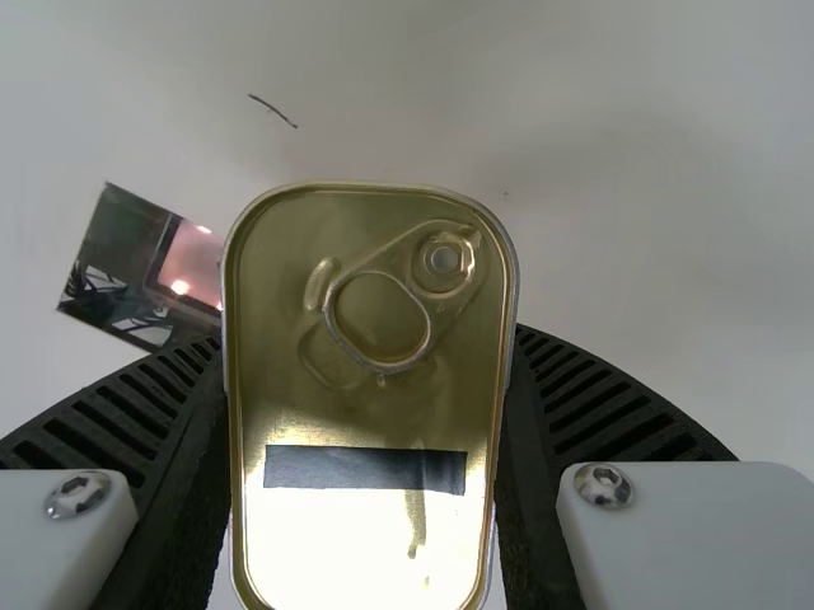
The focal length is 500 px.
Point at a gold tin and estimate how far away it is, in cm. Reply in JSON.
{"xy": [372, 406], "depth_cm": 9.3}
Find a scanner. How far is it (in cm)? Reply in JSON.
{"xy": [187, 266], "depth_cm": 21.2}
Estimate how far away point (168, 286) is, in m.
0.213
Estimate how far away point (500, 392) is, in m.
0.092
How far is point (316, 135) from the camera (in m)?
0.202
